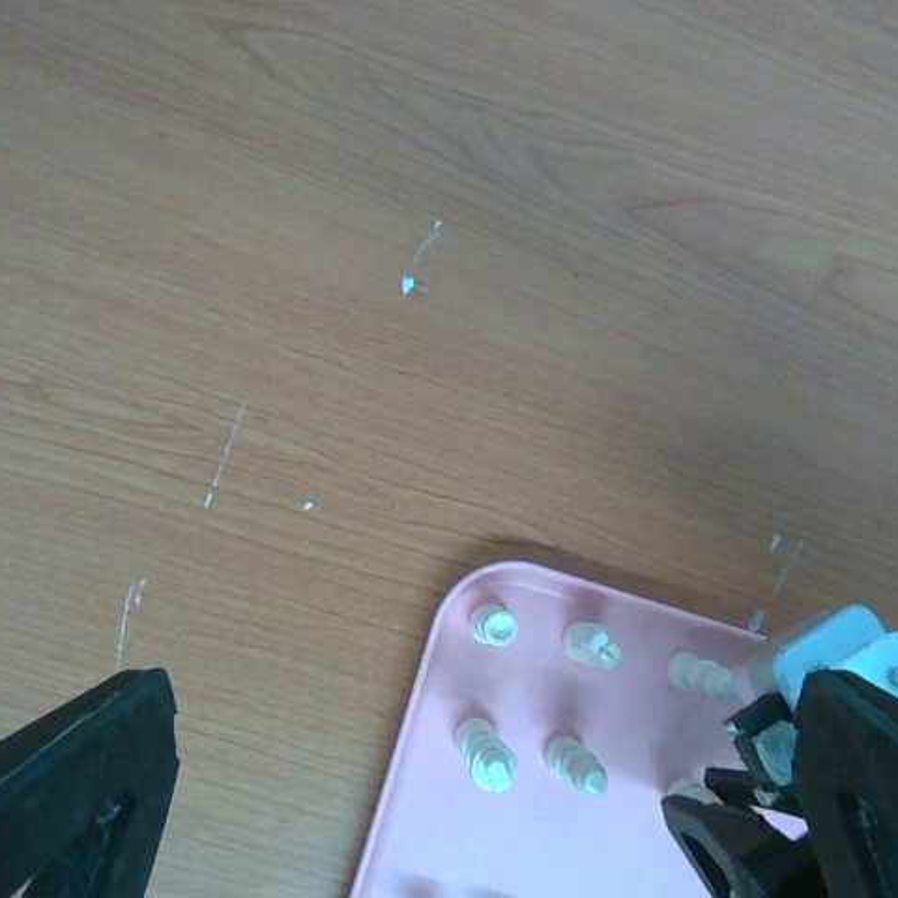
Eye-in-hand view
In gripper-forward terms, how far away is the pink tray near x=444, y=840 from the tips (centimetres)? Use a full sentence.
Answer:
Looking down the gripper's axis, the fingertips are behind the pink tray near x=444, y=840 by 12.7 centimetres.
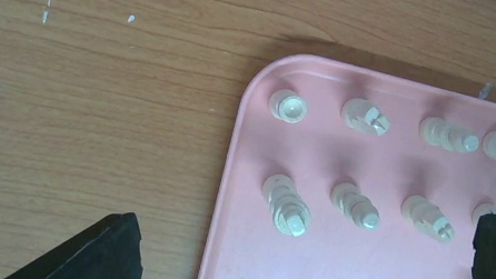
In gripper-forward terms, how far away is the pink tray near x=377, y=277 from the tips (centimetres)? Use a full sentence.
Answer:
Looking down the gripper's axis, the fingertips are behind the pink tray near x=377, y=277 by 11.0 centimetres.
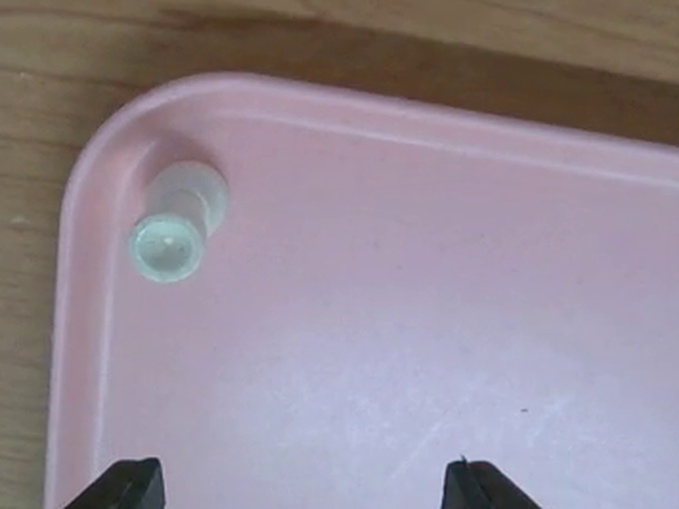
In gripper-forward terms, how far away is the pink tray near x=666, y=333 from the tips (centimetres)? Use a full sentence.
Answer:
Looking down the gripper's axis, the fingertips are behind the pink tray near x=666, y=333 by 7.4 centimetres.
